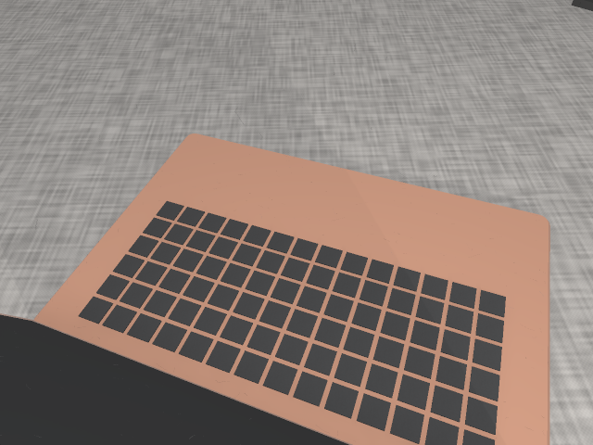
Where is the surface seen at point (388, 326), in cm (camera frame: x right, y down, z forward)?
(5.9, 6.7, 28.3)

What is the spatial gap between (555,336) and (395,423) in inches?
5.13

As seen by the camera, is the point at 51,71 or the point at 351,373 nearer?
the point at 351,373

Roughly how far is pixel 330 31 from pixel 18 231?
427 mm

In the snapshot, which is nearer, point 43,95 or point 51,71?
point 43,95

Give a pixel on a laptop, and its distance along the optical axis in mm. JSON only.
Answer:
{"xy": [289, 315], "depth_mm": 291}

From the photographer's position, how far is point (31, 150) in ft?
1.388

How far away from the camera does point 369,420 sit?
246mm

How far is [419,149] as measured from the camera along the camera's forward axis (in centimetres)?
41.6

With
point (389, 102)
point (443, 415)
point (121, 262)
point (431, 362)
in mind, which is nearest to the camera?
point (443, 415)

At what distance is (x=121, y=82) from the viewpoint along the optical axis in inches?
19.65

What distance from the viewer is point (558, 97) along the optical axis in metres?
0.467

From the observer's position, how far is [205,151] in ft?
1.312

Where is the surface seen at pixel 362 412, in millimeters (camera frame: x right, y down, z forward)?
(37, 107, 249)

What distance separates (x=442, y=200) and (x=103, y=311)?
26.5 centimetres

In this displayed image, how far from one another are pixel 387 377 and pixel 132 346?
0.521 feet

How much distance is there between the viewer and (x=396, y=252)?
323 millimetres

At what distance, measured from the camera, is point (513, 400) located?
0.254 meters
